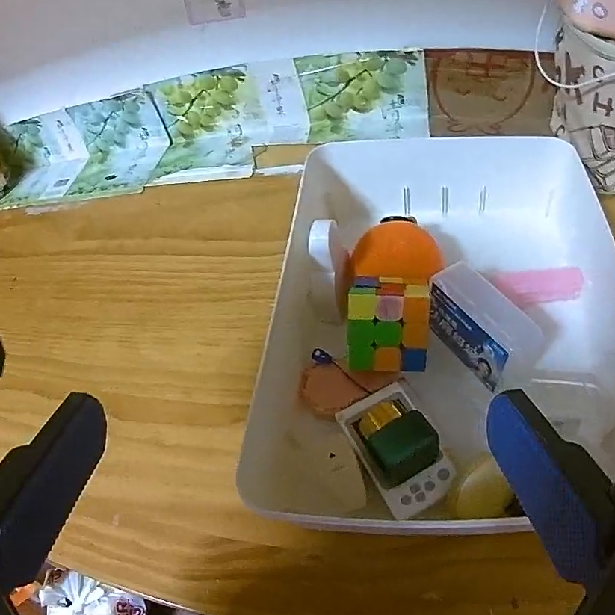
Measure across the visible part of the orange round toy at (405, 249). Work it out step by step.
Physical size ≈ 7.1 cm
Edges: (356, 243), (442, 254)
Size in pixels = sqrt((442 - 356)^2 + (254 - 243)^2) = 87 px
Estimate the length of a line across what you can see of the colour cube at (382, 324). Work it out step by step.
Physical size ≈ 5.4 cm
Edges: (347, 324), (429, 324)
Size in pixels = 429 - 347 = 82 px
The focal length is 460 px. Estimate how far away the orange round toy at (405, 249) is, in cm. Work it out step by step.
Depth = focal length * physical size / size in pixels = 460 * 7.1 / 87 = 37.5 cm
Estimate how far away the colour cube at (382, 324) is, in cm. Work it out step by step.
Depth = focal length * physical size / size in pixels = 460 * 5.4 / 82 = 30.3 cm
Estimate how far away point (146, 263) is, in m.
0.486
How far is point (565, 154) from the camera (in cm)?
34.8
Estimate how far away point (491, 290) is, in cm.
30.1
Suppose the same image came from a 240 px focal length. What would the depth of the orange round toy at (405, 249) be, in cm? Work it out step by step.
Depth = focal length * physical size / size in pixels = 240 * 7.1 / 87 = 19.6 cm
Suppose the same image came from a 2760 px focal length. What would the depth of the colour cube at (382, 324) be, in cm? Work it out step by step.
Depth = focal length * physical size / size in pixels = 2760 * 5.4 / 82 = 181.8 cm
